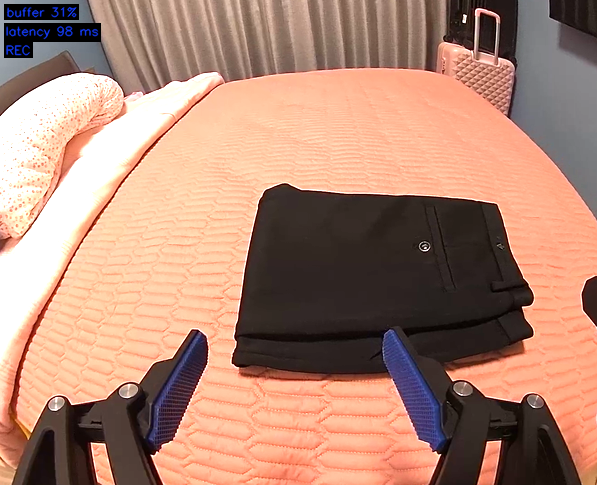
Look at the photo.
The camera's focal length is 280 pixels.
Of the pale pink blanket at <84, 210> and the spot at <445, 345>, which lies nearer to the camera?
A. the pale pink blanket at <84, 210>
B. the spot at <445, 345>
B.
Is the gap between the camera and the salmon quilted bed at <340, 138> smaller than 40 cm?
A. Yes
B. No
B.
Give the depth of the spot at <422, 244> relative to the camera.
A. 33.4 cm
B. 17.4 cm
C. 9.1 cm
A.
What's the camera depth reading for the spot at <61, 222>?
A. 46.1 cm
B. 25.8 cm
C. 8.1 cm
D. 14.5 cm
A.
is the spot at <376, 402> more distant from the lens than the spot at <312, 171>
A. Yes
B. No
B.
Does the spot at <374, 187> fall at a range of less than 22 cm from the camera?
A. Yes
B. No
B.
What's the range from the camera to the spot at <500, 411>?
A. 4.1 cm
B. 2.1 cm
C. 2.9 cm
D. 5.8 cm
D.
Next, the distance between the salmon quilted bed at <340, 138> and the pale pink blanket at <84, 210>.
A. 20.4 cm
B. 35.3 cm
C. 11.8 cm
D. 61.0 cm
D.
